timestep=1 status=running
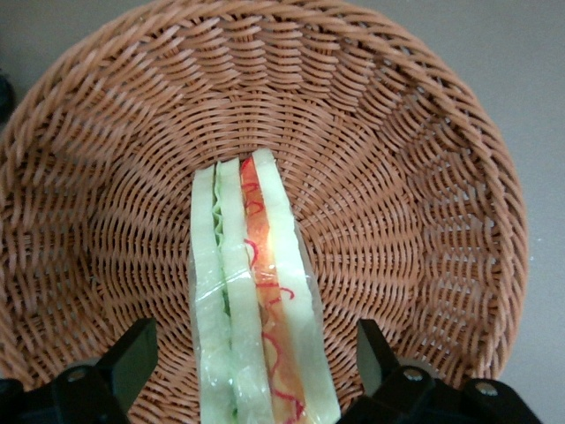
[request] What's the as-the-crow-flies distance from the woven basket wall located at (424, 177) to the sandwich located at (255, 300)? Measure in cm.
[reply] 13
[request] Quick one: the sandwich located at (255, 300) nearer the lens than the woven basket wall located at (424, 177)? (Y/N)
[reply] Y.
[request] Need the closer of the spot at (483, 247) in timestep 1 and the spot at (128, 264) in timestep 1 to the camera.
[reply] spot at (483, 247) in timestep 1
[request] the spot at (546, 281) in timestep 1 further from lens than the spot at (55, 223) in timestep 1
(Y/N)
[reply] Y.
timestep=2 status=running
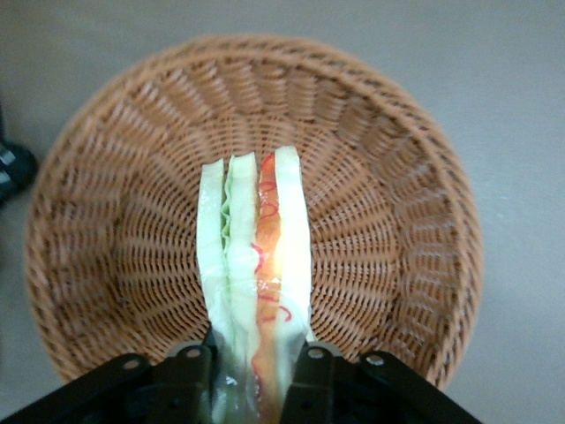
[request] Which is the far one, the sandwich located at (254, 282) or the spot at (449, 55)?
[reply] spot at (449, 55)
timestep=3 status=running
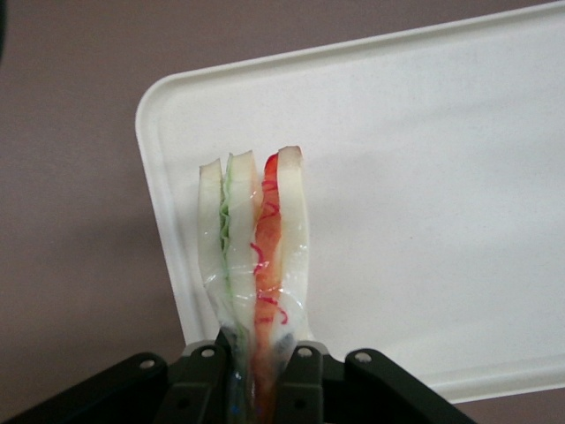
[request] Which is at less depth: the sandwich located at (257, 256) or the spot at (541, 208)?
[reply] sandwich located at (257, 256)
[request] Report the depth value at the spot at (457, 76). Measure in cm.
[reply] 23
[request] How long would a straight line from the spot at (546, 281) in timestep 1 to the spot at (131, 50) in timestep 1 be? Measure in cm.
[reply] 30
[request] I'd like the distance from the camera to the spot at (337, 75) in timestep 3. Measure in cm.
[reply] 23
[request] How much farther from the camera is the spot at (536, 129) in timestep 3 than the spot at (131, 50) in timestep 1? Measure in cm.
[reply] 7
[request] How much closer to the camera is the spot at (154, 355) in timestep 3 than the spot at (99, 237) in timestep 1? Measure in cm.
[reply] 10
